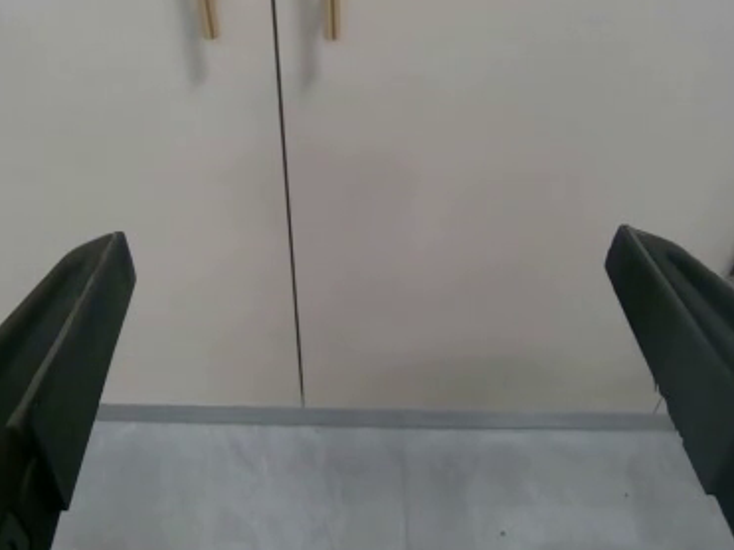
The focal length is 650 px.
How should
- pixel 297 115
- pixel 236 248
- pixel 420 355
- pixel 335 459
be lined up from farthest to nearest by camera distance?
pixel 335 459, pixel 420 355, pixel 236 248, pixel 297 115

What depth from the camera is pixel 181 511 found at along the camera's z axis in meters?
0.77

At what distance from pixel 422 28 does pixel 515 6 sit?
0.06 meters

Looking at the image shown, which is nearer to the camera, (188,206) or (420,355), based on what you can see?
(188,206)

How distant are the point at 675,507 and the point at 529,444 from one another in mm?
181

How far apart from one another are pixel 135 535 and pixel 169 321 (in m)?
0.28

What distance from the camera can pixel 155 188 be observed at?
0.54 m

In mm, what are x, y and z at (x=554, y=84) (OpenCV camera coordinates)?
(137, -140, 487)

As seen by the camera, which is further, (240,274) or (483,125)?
(240,274)

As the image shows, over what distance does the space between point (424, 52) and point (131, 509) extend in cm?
62.9

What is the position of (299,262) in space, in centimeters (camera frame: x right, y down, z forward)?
(-6.4, -1.1, 60.2)

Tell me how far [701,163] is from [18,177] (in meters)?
0.56

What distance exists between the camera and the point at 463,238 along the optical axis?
58.5cm

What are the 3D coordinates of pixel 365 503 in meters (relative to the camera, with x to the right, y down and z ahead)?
(-0.004, 0.279, 0.788)

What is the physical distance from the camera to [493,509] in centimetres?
78.9

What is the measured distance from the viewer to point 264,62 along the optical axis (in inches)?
18.48

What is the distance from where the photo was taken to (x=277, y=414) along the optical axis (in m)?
0.85

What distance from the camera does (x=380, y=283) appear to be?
622 millimetres

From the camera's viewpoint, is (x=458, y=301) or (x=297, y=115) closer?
(x=297, y=115)

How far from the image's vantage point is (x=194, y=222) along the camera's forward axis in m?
0.57

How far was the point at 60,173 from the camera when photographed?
532 millimetres

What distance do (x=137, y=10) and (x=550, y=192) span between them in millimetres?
352

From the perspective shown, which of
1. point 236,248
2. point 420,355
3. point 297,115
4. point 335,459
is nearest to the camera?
point 297,115
